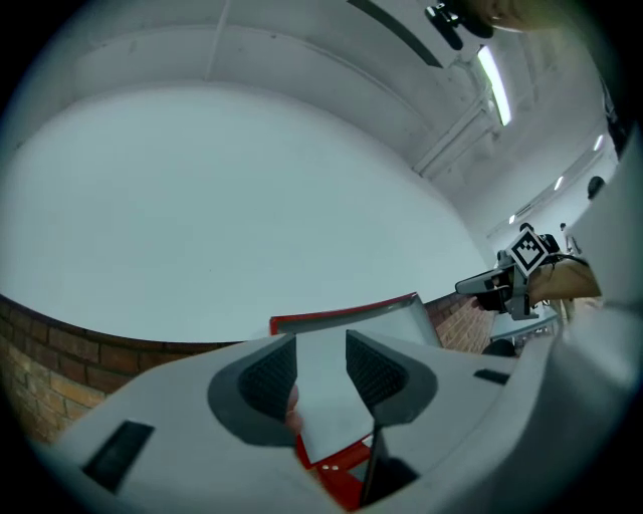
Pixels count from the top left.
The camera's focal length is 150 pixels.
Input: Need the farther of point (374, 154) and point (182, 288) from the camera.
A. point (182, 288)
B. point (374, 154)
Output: B. point (374, 154)
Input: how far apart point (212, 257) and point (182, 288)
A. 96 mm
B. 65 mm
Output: B. 65 mm
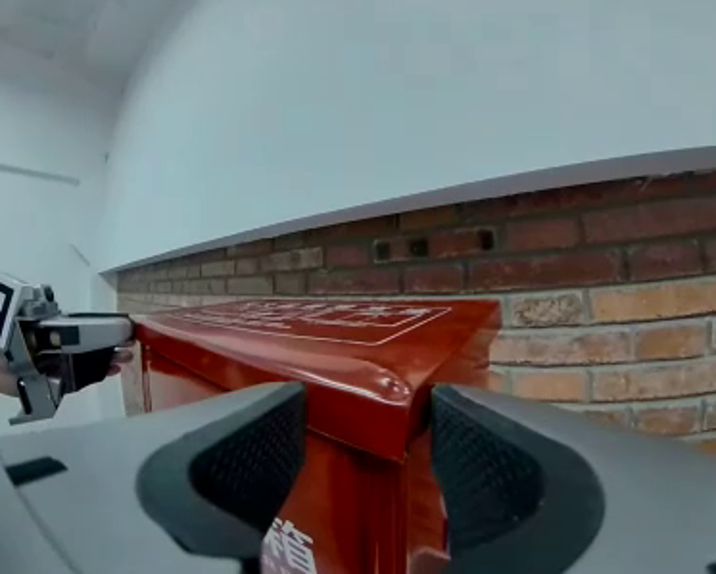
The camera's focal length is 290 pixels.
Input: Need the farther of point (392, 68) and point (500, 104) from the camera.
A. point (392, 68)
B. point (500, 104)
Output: A. point (392, 68)
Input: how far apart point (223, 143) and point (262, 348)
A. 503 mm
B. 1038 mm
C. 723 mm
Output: C. 723 mm
